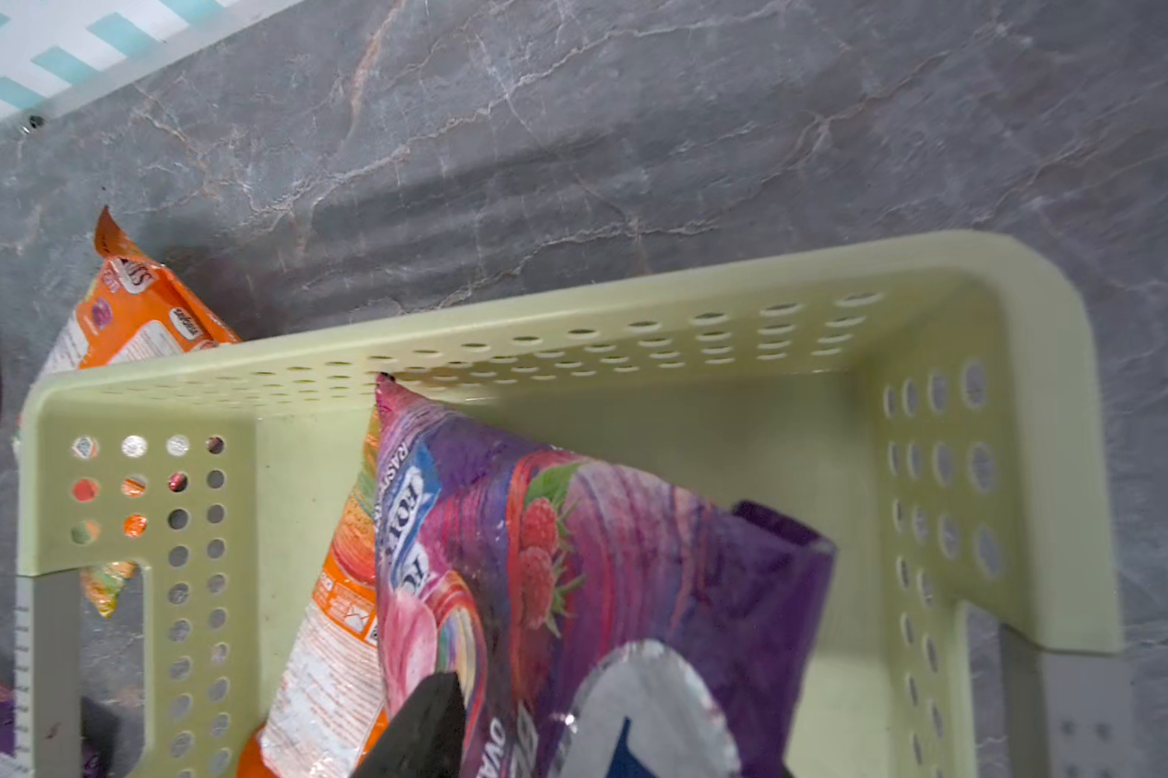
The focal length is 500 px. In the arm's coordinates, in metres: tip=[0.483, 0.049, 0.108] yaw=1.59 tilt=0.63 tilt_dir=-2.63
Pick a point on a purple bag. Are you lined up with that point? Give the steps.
Purple bag: pixel (616, 611)
Spot straight below the gripper: (572, 714)
Offset right in the image ~ 0.014 m
Offset up in the image ~ 0.025 m
Image right, in the arm's axes = (cos(yaw), sin(yaw)) = (cos(1.59), sin(1.59)) = (-0.019, 1.000)
Image up, in the arm's axes = (-sin(yaw), cos(yaw)) = (-1.000, -0.019)
Move = offset right * image right + offset up * image up = 0.014 * (-0.019, 1.000) + 0.025 * (-1.000, -0.019) = (-0.025, 0.014) m
New position = tip + move = (0.483, 0.049) + (-0.025, 0.014) = (0.458, 0.063) m
Length of the move = sqrt((-0.025)**2 + 0.014**2) = 0.029 m
Lined up (within 0.02 m)? 0.029 >= 0.02, so no
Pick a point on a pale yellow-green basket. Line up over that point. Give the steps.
Pale yellow-green basket: pixel (836, 346)
Spot straight below the gripper: (572, 714)
Offset right in the image ~ 0.055 m
Offset up in the image ~ 0.075 m
Image right, in the arm's axes = (cos(yaw), sin(yaw)) = (cos(1.59), sin(1.59)) = (-0.019, 1.000)
Image up, in the arm's axes = (-sin(yaw), cos(yaw)) = (-1.000, -0.019)
Move = offset right * image right + offset up * image up = 0.055 * (-0.019, 1.000) + 0.075 * (-1.000, -0.019) = (-0.076, 0.054) m
New position = tip + move = (0.483, 0.049) + (-0.076, 0.054) = (0.407, 0.103) m
Length of the move = sqrt((-0.076)**2 + 0.054**2) = 0.093 m
Lined up already (within 0.02 m)? 0.093 >= 0.02, so no
